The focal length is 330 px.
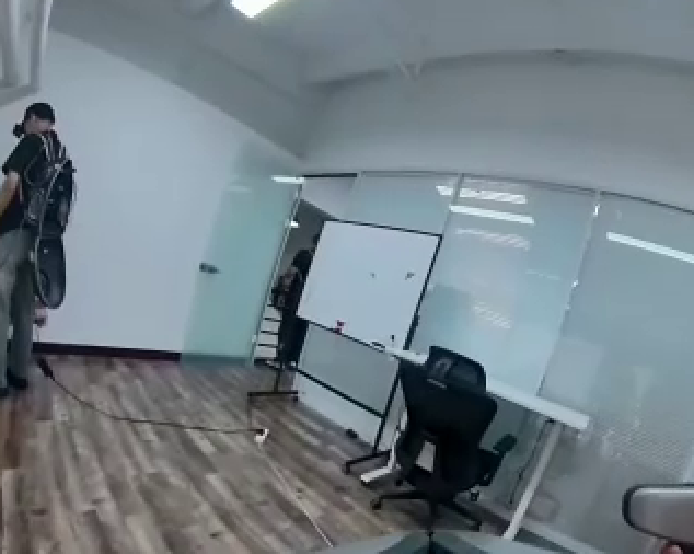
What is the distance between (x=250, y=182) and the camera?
3.588 metres

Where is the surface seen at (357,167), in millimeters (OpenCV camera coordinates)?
(85, -1075, 3344)

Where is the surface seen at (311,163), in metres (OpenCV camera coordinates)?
(-0.411, -1.286, 3.891)

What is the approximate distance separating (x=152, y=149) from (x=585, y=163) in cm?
340.7

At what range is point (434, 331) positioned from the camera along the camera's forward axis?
7.669ft

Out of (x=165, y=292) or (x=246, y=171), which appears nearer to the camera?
(x=165, y=292)

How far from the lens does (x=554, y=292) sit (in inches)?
72.95

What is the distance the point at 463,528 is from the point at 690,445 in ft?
4.739

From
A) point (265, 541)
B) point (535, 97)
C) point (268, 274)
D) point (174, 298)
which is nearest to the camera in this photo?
point (265, 541)

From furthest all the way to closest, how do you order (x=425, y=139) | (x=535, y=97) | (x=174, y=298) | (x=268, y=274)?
1. (x=268, y=274)
2. (x=174, y=298)
3. (x=425, y=139)
4. (x=535, y=97)

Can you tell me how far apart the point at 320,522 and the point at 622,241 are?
2389 millimetres

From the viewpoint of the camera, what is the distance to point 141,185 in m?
2.881

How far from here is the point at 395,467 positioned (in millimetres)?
1940

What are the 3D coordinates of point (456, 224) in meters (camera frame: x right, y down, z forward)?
(0.812, -0.426, 2.483)

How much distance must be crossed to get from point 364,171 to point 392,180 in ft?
1.267

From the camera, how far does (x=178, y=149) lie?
119.94 inches

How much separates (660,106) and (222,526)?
356.5cm

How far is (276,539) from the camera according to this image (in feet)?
3.793

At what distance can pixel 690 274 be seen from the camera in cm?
131.7

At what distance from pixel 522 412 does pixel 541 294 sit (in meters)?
0.788

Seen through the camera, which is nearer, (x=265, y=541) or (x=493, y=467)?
(x=265, y=541)

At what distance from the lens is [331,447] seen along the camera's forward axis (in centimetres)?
223.2
